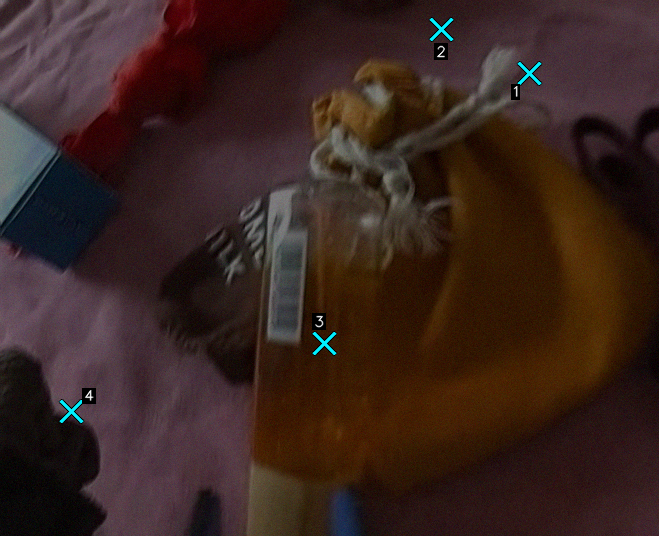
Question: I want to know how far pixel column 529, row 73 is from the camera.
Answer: 0.215m

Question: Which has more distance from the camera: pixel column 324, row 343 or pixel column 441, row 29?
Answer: pixel column 441, row 29

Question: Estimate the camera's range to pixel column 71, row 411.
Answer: 0.216m

